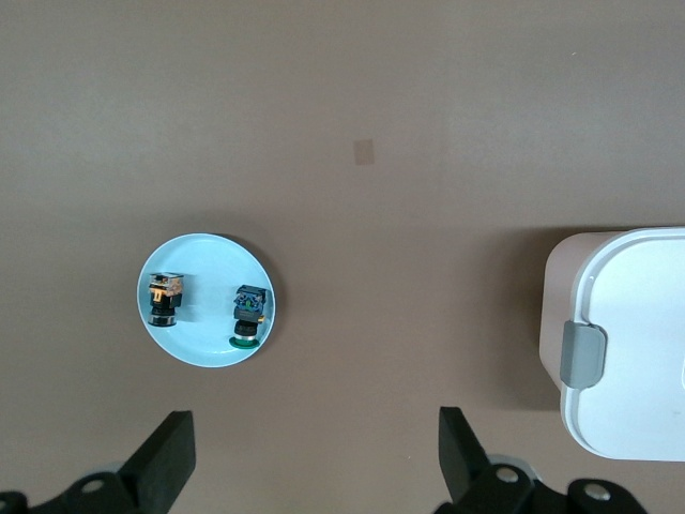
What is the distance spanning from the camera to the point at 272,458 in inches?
23.85

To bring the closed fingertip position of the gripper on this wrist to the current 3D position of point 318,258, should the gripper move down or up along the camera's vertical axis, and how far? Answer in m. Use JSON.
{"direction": "up", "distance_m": 0.066}

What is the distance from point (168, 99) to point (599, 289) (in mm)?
515

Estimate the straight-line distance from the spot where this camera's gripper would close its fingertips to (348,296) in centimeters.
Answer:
38.1

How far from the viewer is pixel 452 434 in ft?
0.423

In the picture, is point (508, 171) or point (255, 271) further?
point (255, 271)

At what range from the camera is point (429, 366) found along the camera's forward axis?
22.04 inches

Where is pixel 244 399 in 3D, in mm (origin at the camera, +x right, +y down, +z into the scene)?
(-144, 196, 587)

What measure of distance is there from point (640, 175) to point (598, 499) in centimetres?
51.9

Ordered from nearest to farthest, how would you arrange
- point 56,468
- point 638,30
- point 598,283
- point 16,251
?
point 598,283 → point 638,30 → point 16,251 → point 56,468

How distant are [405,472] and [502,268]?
1.072 ft

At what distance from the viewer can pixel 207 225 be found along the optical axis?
53.5cm

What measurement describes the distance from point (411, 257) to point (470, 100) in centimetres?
19.9

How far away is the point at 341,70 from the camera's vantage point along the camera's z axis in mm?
484

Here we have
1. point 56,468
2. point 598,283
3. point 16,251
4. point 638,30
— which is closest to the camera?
point 598,283

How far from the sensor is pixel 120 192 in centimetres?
53.2

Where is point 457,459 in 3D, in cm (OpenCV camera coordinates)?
(3.3, 5.9, 12.2)

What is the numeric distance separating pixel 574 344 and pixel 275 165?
381 mm

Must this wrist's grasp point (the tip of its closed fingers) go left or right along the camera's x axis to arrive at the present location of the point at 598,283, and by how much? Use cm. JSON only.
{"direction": "right", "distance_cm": 23.7}

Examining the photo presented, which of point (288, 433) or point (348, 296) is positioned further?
point (288, 433)

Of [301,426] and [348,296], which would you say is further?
[301,426]

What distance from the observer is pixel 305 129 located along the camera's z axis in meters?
0.501

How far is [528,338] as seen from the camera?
0.543 meters

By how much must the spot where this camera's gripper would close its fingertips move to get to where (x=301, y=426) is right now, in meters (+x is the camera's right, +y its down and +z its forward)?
(-0.054, 0.174, 0.427)

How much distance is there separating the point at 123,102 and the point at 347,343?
0.415 m

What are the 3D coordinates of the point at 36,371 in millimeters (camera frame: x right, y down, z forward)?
(-449, 159, 597)

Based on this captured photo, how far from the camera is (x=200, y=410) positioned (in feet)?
1.954
